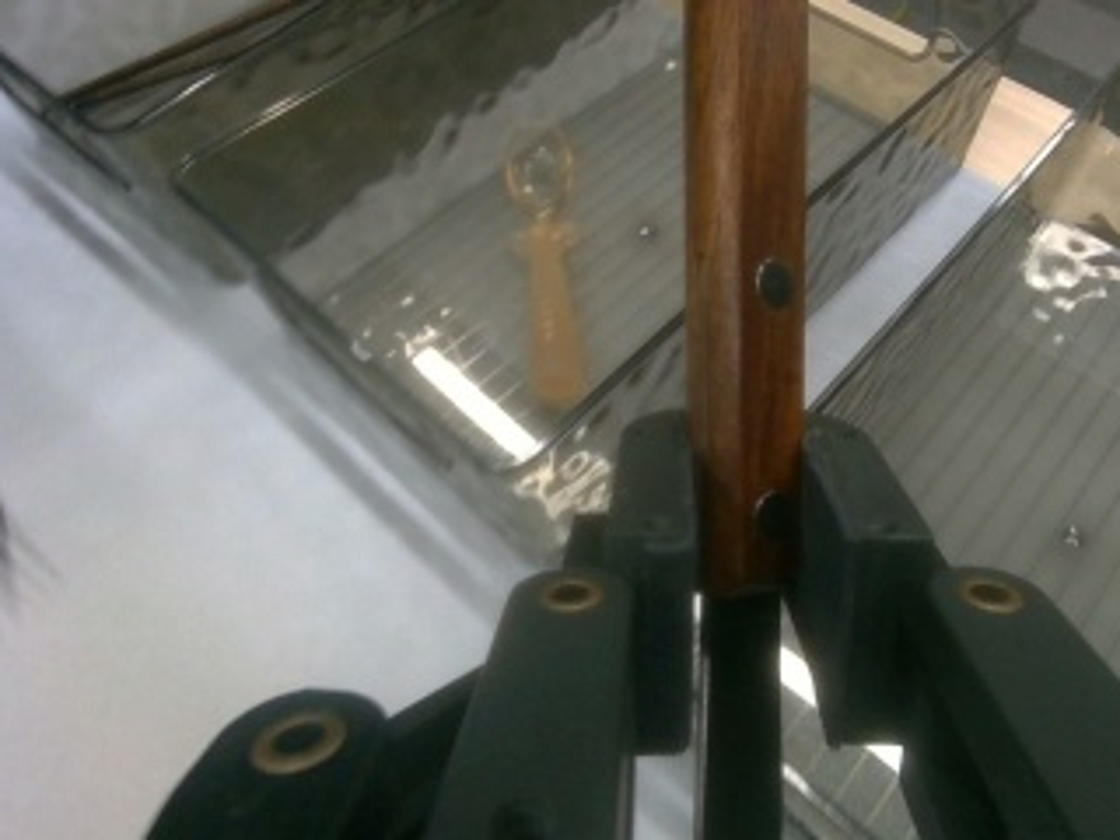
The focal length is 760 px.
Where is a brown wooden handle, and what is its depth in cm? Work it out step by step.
Location: (747, 505)
Edges: (687, 297), (803, 297)
Size in pixels = 803 - 687 = 116 px
Real size: about 1.2 cm
Depth = focal length * real size / size in pixels = 760 * 1.2 / 116 = 7.9 cm
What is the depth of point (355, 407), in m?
0.273
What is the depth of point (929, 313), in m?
0.239
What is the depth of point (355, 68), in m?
0.252
